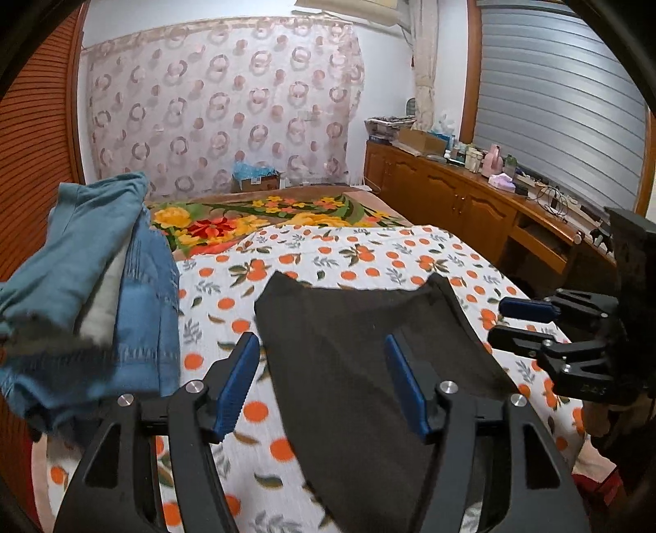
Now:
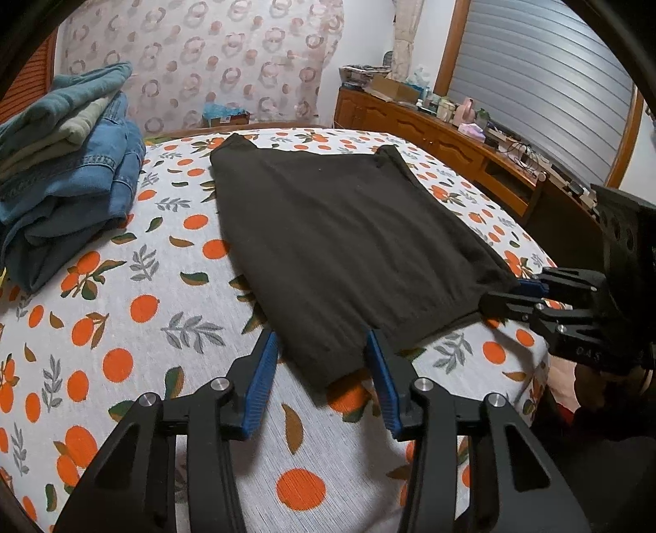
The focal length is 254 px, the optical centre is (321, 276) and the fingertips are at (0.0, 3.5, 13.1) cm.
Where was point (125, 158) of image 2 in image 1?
[162, 321]
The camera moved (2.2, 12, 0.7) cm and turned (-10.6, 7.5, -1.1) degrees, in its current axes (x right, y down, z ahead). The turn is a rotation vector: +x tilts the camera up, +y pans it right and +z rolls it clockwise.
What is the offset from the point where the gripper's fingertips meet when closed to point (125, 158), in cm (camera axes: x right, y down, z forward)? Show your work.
Match in image 1: (162, 321)
Lens distortion: too large to triangulate
Estimated depth ~ 17.5 cm
Right of the camera ~ -19.5 cm
Down from the camera ~ -11.8 cm
From the fingertips = (right, down, depth) - fingertips = (-19.5, -11.8, 17.5) - (0.0, 3.5, 13.1) = (-19.5, -15.3, 4.4) cm
Is that point where the fingertips would close? no
